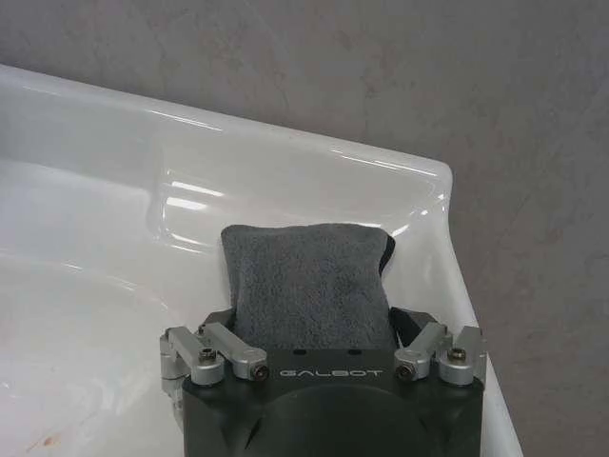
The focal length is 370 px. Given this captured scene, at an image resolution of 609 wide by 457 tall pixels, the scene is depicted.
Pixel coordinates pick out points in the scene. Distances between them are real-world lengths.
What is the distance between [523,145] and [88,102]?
33.3 cm

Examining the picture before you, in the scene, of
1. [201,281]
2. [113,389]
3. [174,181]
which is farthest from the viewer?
[174,181]

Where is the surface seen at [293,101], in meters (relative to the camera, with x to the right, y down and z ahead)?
(-0.003, -0.100, 0.283)

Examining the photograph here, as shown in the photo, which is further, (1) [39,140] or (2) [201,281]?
(1) [39,140]

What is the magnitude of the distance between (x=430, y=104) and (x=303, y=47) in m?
0.10

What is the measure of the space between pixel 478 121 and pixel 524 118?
0.111ft

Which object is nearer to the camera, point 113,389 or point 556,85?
point 113,389

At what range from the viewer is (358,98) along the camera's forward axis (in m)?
0.28

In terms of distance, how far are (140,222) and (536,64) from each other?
305 millimetres

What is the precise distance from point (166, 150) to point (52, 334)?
0.485 feet

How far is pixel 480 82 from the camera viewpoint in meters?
0.26

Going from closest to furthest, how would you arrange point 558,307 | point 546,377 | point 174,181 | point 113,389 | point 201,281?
1. point 113,389
2. point 201,281
3. point 174,181
4. point 558,307
5. point 546,377

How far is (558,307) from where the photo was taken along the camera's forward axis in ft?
1.28

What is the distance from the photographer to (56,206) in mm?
276

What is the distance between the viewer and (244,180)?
0.28 meters

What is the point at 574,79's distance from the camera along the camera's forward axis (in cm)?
25.7

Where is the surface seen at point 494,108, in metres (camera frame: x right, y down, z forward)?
(0.147, -0.093, 0.273)

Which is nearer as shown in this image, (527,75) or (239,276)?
(239,276)

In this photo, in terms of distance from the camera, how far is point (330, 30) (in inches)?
9.91

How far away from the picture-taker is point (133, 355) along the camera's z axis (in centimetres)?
22.3

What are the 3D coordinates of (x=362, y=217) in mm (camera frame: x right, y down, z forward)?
(49, -11, 286)

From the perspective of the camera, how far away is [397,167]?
280 mm
